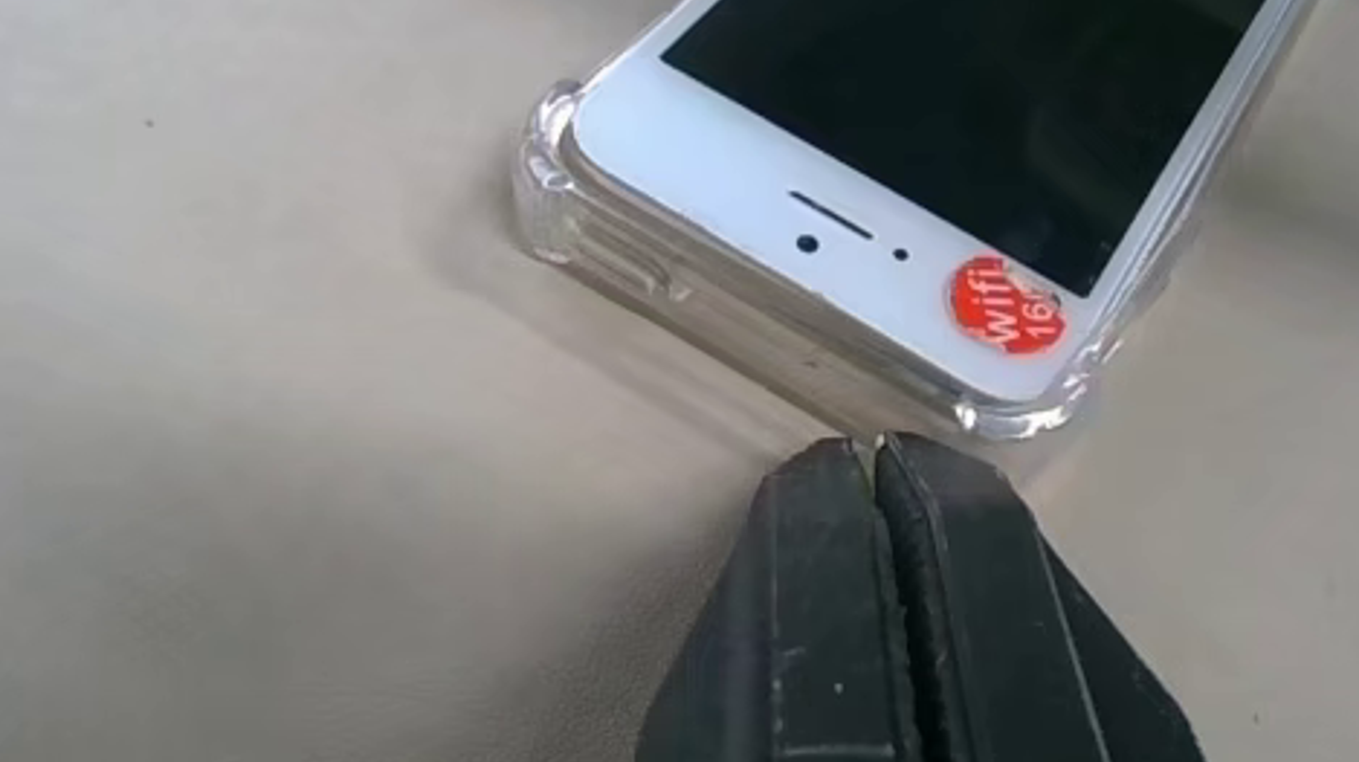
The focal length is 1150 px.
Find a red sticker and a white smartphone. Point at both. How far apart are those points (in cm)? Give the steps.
Red sticker: pixel (1006, 311), depth ≈ 10.7 cm
White smartphone: pixel (943, 102), depth ≈ 12.0 cm
Difference in the image plane ≈ 2.4 cm
Depth difference = 12.0 - 10.7 = 1.3 cm
Straight-line distance = sqrt(difference in the image plane^2 + depth difference^2) = sqrt(2.4^2 + 1.3^2) = 2.7 cm
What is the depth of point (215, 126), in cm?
11.6
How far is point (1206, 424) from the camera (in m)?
0.118
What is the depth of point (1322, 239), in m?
0.133
